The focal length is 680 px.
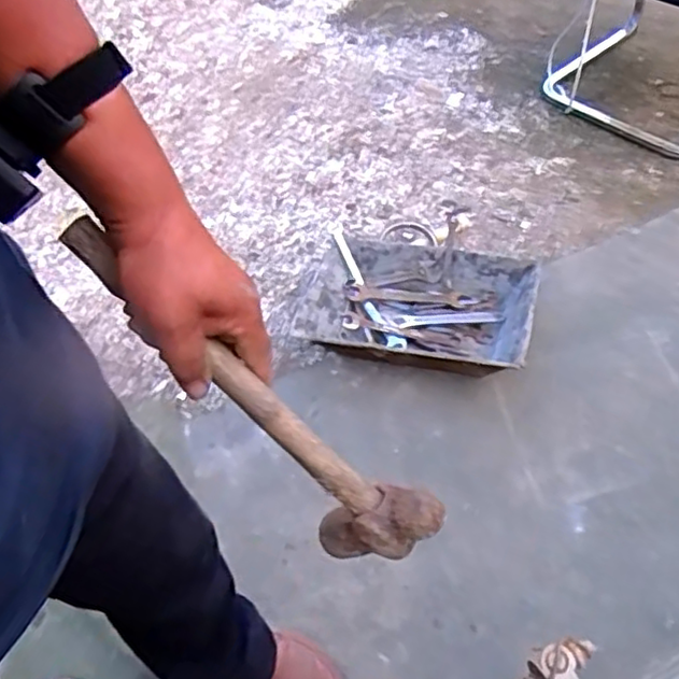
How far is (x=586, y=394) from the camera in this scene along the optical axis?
1.308 m

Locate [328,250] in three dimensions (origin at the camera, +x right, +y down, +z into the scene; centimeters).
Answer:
(-2.2, -22.0, 166.6)

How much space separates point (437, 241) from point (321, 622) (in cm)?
89.3

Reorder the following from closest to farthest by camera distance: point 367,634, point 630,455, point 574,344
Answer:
point 367,634 < point 630,455 < point 574,344

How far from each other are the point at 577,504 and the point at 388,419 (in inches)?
15.35

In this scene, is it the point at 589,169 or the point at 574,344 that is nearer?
the point at 574,344

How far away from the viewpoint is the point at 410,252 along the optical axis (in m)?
1.531

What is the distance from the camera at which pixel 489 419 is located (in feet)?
4.276

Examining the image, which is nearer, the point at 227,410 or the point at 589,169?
the point at 227,410

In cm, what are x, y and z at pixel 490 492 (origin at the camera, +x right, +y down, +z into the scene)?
(27.9, 28.1, 123.4)

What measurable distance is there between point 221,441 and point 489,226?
2.727 ft

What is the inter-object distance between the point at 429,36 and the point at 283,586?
74.48 inches

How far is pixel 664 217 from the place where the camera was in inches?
62.76

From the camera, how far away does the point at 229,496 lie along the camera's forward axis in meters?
1.296

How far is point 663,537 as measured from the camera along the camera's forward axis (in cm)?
111.5

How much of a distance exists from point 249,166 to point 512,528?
127.0cm

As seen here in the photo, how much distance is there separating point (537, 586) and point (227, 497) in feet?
1.884

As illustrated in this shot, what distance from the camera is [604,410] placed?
1.283 metres

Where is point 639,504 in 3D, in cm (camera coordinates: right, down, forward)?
(53.3, 29.3, 116.0)

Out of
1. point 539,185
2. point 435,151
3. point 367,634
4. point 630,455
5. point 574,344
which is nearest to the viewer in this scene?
point 367,634

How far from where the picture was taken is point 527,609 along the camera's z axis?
1.105m

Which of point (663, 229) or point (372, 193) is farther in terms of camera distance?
point (372, 193)

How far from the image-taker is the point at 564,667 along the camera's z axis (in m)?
0.385
